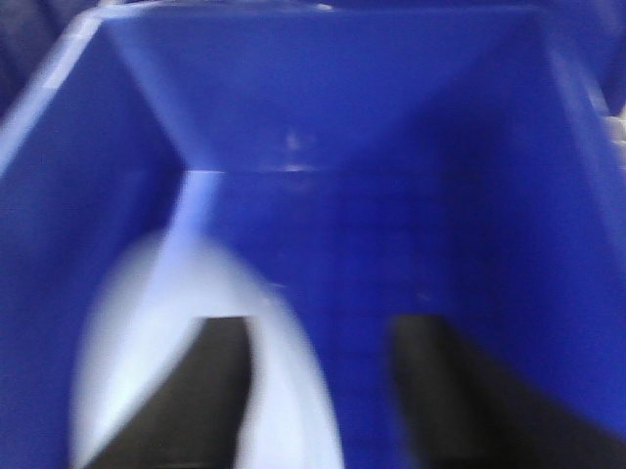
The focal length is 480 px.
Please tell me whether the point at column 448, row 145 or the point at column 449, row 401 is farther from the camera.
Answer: the point at column 448, row 145
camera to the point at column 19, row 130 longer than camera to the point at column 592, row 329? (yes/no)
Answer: yes
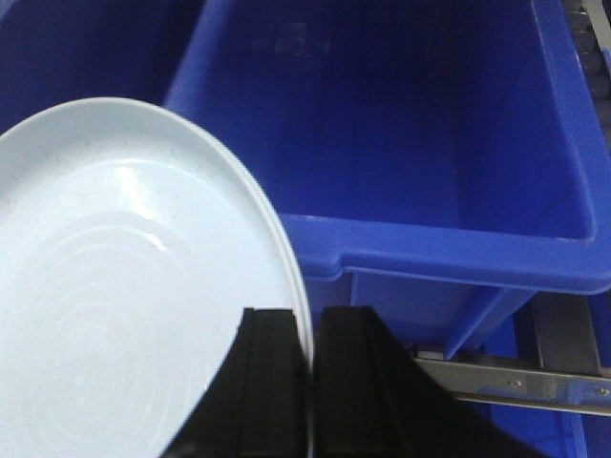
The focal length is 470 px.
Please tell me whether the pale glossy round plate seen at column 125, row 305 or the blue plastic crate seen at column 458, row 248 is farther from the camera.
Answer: the blue plastic crate
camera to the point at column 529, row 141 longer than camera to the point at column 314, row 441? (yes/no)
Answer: yes
